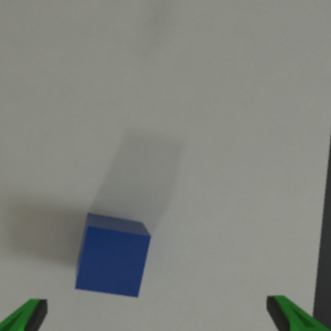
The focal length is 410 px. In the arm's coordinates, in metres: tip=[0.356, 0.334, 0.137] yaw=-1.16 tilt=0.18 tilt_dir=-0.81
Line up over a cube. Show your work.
Cube: at (112, 255)
Spot straight below the gripper: (140, 262)
Gap right in the picture: about -0.012 m
Gap up in the picture: about 0.003 m
Picture right, in the arm's axes = (cos(yaw), sin(yaw)) = (cos(-1.16), sin(-1.16)) = (0.399, -0.917)
Picture up, in the arm's axes = (-sin(yaw), cos(yaw)) = (0.917, 0.399)
Move = gap right * picture right + gap up * picture up = -0.012 * (0.399, -0.917) + 0.003 * (0.917, 0.399) = (-0.002, 0.012) m
Goal = tip + move = (0.356, 0.334) + (-0.002, 0.012) = (0.354, 0.346) m
Distance to move = sqrt((-0.002)^2 + 0.012^2) = 0.012 m
Lined up before moving (within 0.02 m)? 0.012 < 0.02, so yes
